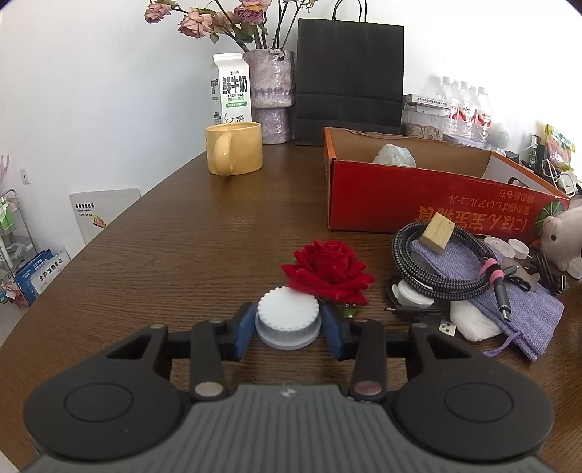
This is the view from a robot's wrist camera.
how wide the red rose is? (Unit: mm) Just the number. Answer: 52
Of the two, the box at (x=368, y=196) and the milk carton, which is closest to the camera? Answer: box
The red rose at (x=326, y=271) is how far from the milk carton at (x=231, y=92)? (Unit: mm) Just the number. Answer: 515
